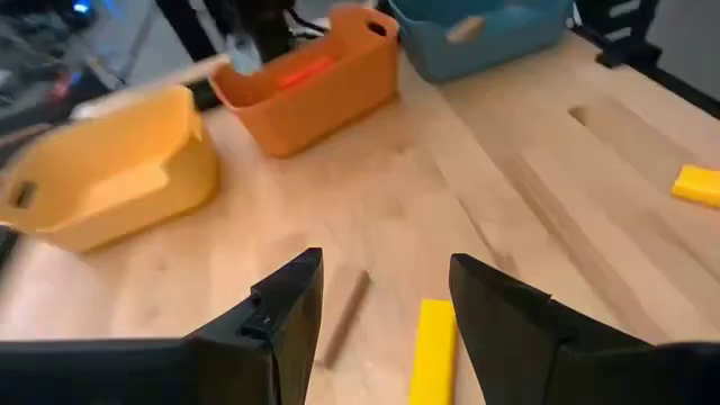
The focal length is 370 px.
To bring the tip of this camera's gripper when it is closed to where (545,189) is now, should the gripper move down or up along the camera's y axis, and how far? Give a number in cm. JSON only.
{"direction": "up", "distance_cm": 3.3}

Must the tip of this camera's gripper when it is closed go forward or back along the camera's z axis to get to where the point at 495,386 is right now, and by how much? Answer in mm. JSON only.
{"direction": "back", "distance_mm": 29}

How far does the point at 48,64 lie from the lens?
330.0 cm

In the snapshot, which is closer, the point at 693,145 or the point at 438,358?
the point at 438,358

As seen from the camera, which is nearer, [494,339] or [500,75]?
[494,339]

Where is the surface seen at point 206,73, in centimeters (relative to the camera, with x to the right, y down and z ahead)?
(-26.6, -22.5, 61.4)

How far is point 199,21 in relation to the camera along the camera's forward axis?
0.961 meters

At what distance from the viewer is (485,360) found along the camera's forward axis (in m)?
0.085

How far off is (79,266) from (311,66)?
356 millimetres

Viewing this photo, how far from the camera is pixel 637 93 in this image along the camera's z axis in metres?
0.354

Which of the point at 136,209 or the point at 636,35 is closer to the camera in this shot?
the point at 136,209

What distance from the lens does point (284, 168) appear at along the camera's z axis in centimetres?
41.2

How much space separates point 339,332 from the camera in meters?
0.271

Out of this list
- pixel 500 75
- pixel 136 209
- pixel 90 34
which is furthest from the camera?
pixel 90 34

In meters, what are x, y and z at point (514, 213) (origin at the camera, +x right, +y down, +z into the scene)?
(0.126, 0.006, 0.302)

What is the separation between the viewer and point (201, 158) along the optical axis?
0.383 m

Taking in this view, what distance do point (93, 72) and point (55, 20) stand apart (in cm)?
206.5

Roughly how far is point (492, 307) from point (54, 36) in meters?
4.801

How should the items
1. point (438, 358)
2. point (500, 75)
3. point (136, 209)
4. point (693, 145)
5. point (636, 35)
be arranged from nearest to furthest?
point (438, 358) < point (693, 145) < point (136, 209) < point (500, 75) < point (636, 35)

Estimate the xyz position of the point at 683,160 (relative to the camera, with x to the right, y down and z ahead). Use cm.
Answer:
(26.3, -3.8, 29.6)

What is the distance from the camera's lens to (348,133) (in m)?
0.423

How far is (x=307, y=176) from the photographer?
0.392 metres

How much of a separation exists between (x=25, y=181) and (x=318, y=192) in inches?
12.66

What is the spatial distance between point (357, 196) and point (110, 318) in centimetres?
25.4

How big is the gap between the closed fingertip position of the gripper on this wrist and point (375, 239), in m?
0.209

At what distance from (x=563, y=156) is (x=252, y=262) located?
0.978ft

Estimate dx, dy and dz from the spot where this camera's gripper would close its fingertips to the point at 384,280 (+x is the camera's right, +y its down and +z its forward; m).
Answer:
(0.007, 0.040, 0.181)
